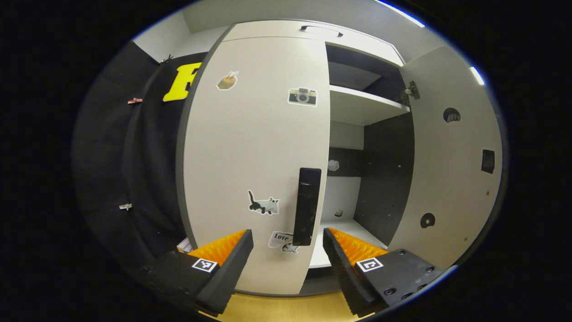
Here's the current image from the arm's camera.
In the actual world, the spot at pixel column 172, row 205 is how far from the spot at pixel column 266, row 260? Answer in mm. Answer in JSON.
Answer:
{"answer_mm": 694}
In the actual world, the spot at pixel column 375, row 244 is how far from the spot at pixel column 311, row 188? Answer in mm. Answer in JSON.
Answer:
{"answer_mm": 372}
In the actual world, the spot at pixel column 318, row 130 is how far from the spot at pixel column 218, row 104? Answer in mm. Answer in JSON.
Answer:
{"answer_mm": 182}
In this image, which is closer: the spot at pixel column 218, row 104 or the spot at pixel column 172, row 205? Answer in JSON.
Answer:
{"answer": "spot at pixel column 218, row 104"}
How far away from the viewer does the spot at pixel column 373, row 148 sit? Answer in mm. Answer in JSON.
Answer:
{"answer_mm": 449}
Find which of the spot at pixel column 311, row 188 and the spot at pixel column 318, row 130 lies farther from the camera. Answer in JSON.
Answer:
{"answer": "spot at pixel column 318, row 130"}
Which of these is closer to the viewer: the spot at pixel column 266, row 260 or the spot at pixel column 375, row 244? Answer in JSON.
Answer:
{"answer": "spot at pixel column 266, row 260"}
